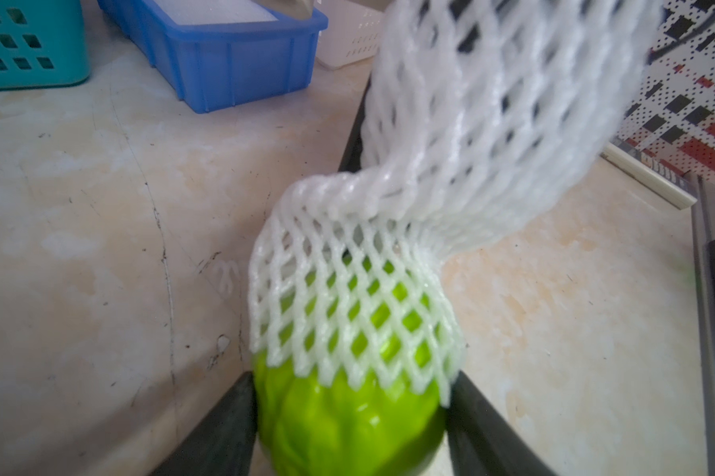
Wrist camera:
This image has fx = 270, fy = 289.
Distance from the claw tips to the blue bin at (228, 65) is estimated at 21.9cm.
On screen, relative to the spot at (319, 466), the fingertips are higher.
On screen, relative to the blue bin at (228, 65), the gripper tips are lower.
